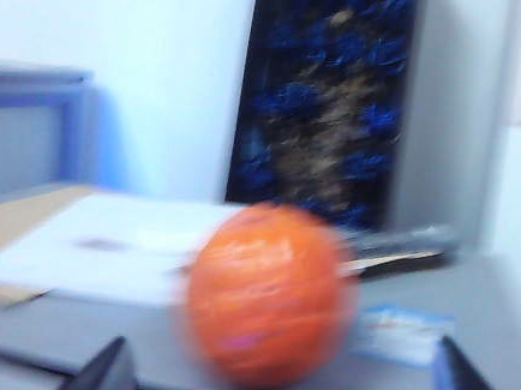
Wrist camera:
Is the small round orange-red dimpled orange @ (267, 294) to the gripper's left or to its right?
Left.
How much approach distance remains between the fingertips and the small round orange-red dimpled orange @ (267, 294)? Roughly is fine.
Approximately 9 cm.
